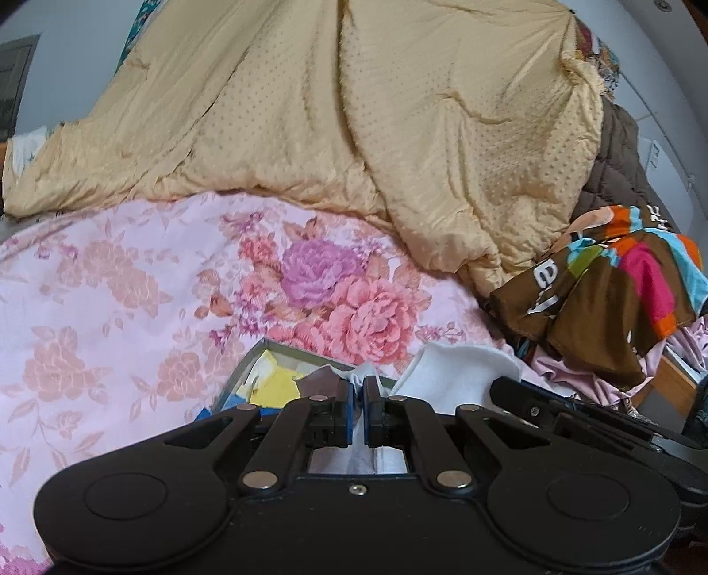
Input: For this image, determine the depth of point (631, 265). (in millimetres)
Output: 423 mm
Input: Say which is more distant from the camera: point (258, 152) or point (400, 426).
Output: Point (258, 152)
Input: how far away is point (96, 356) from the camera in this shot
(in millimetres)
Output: 211 mm
